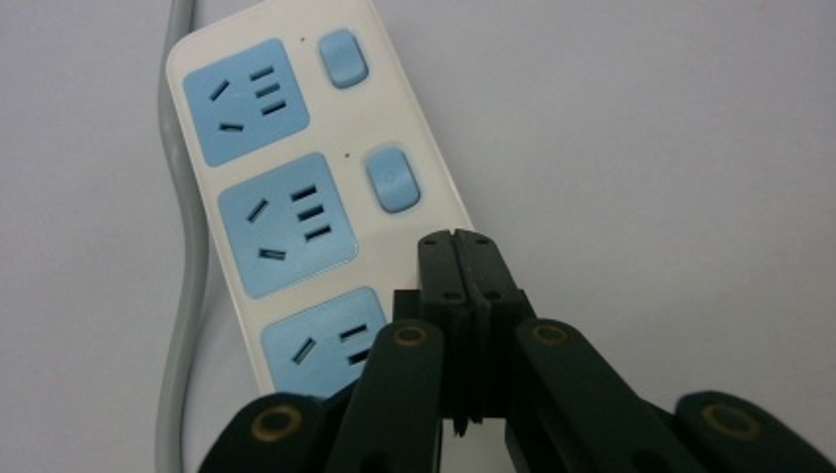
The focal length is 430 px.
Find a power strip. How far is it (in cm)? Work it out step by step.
Location: (326, 182)
Endpoints: (209, 226), (441, 154)
Span in the image = √((441 − 209)² + (226 − 154)²) = 243 px
True span ≈ 7.1 cm
Depth = focal length × true span ÷ span in the image = 430 × 7.1 ÷ 243 = 12.6 cm
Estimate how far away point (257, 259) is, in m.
0.12
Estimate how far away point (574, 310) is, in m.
0.14
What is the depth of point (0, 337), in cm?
15.7
